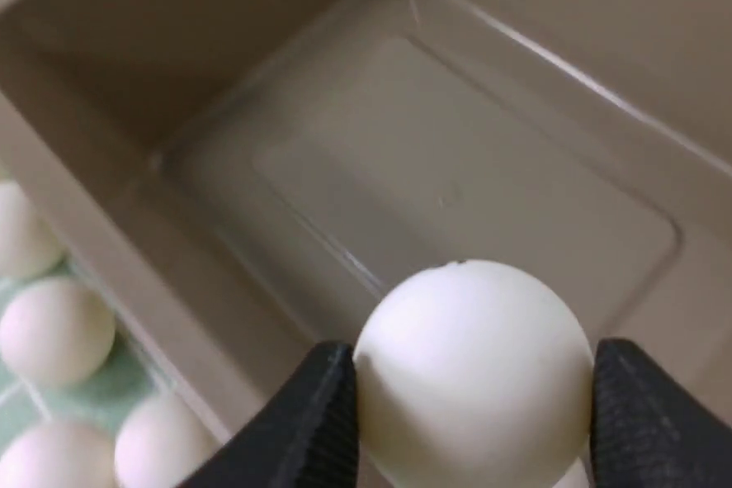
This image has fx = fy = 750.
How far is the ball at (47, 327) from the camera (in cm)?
28.0
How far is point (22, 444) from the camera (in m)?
0.258
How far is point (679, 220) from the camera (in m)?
0.309
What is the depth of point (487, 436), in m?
0.105
